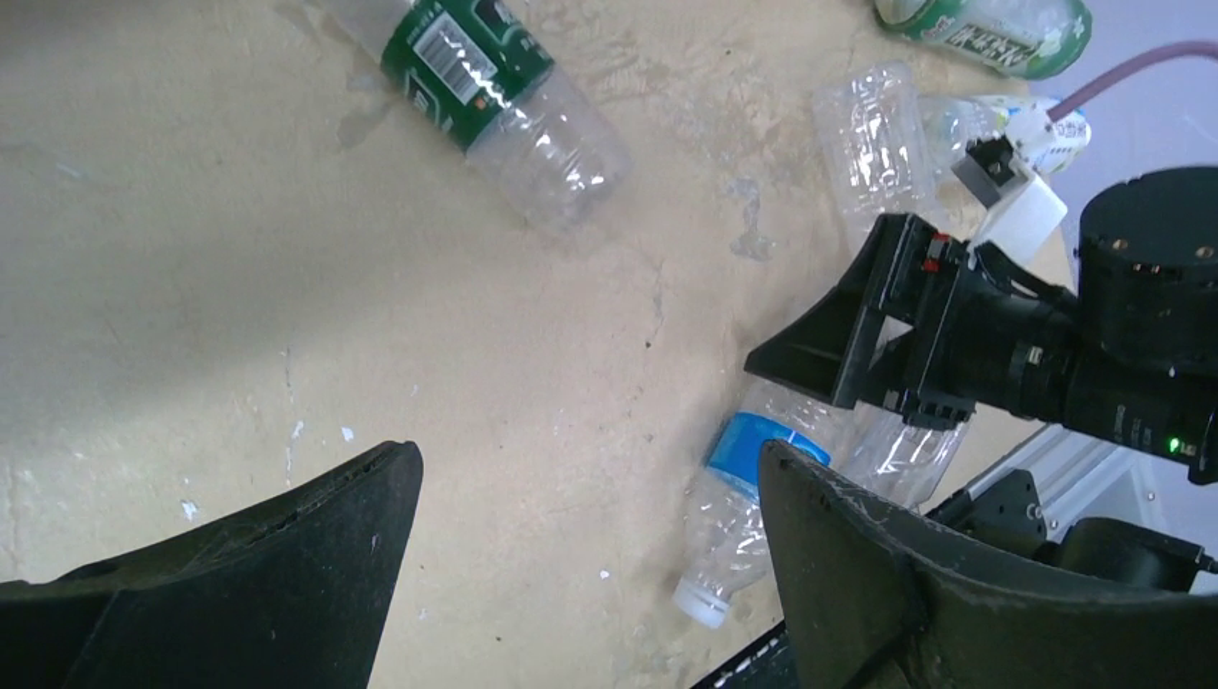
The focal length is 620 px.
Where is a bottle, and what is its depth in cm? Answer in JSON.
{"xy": [454, 49], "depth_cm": 26.6}
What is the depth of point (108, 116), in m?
0.260
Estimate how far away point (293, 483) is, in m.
0.290
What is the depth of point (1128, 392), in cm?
24.9
